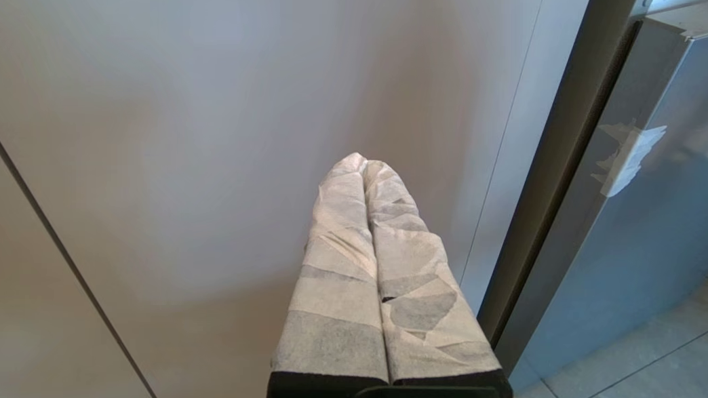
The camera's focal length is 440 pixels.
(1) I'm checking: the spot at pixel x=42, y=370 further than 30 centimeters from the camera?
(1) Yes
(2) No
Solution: (1)
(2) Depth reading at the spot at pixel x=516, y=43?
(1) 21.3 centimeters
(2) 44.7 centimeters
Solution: (2)
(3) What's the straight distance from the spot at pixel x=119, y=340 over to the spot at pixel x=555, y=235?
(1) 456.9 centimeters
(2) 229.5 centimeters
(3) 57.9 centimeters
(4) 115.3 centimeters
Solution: (3)
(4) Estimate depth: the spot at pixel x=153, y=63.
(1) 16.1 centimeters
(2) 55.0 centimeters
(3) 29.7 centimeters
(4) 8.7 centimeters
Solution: (3)
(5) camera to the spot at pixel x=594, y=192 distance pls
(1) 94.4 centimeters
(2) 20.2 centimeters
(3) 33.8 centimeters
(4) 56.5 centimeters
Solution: (4)
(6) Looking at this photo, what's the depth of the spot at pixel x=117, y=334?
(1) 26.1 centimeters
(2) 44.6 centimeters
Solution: (2)
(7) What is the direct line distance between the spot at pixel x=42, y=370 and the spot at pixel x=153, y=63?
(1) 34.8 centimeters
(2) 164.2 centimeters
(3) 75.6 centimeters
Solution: (1)
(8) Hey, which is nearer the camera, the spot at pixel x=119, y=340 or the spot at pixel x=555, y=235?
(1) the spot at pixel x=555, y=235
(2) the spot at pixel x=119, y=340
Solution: (2)
